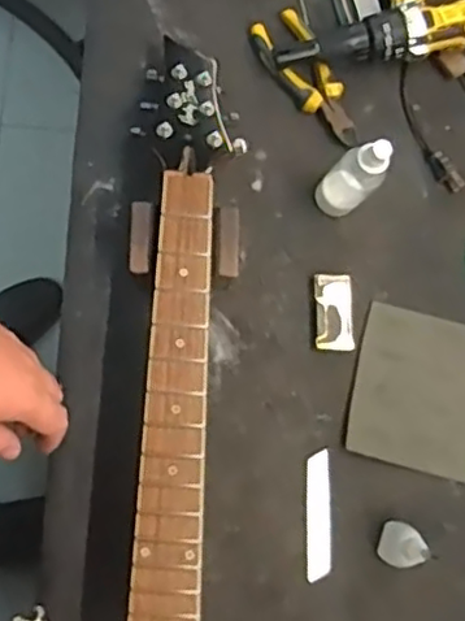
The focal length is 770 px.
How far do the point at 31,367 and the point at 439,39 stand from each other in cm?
49.0

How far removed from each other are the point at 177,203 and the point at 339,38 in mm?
240

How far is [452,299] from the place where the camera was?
760 mm

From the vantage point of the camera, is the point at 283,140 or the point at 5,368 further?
the point at 283,140

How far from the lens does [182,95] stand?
697mm

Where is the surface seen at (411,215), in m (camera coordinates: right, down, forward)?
(0.174, -0.096, 0.771)

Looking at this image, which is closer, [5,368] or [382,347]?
[5,368]

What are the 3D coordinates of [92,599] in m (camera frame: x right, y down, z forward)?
(-0.144, 0.292, 0.806)

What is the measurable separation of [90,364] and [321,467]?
8.88 inches

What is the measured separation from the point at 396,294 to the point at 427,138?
0.546 ft

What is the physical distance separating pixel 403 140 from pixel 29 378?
45.3 centimetres

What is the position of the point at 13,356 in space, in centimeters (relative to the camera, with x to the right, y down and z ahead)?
(-15.2, 3.2, 52.4)

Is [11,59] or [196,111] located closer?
[196,111]

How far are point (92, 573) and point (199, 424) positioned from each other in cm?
28.3

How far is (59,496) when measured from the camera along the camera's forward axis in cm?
67.6

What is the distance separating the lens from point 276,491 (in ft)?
2.32

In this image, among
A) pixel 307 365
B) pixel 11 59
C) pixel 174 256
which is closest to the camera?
pixel 174 256

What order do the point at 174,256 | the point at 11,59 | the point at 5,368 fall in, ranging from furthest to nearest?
the point at 11,59 → the point at 174,256 → the point at 5,368

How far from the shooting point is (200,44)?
29.96 inches

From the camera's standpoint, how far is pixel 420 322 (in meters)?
0.75

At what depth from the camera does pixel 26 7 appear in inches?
59.89

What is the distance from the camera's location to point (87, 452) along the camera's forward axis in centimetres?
68.4

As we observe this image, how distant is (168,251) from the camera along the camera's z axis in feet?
2.14
